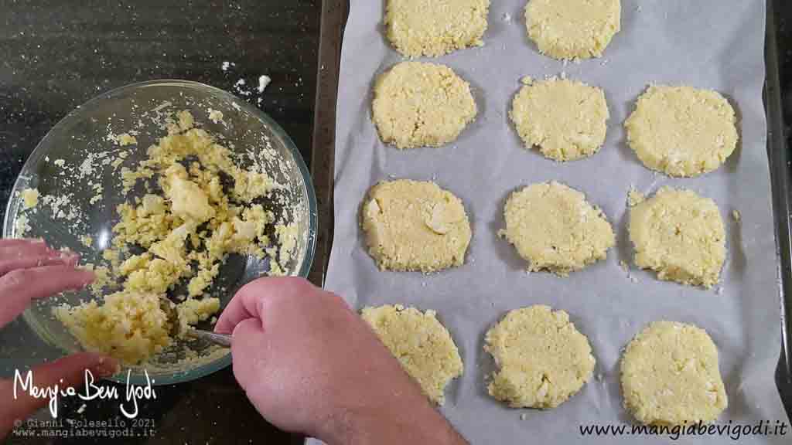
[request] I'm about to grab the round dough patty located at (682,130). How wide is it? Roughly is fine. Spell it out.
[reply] Eighty-five millimetres
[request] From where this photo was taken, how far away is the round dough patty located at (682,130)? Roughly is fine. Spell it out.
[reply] Six hundred forty-six millimetres
